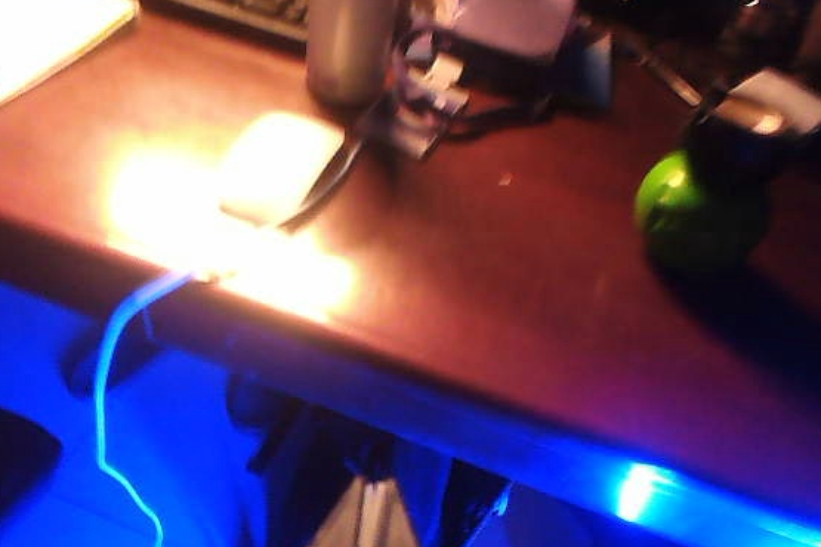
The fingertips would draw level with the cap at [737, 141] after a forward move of twelve inches.
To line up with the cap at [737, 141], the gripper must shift right.
